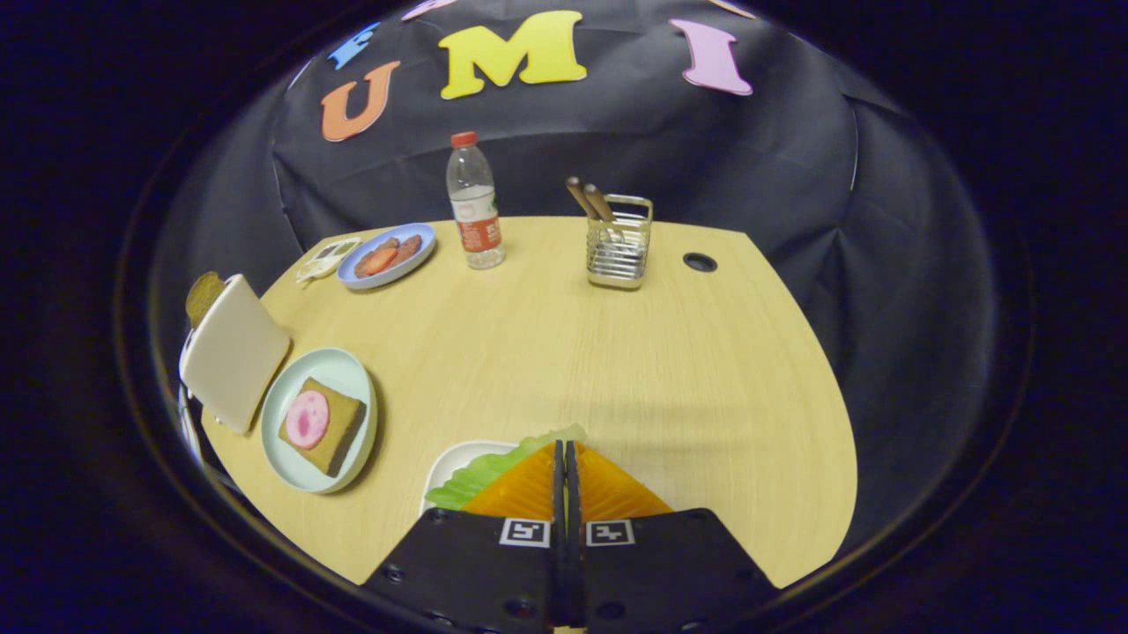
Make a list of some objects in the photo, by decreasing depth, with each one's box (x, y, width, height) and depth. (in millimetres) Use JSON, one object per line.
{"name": "blue plate", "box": [337, 223, 98, 67], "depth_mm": 394}
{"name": "metal wire basket", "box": [587, 195, 66, 94], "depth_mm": 351}
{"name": "clear plastic bottle", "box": [446, 131, 58, 138], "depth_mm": 298}
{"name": "white plate", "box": [419, 440, 98, 75], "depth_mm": 195}

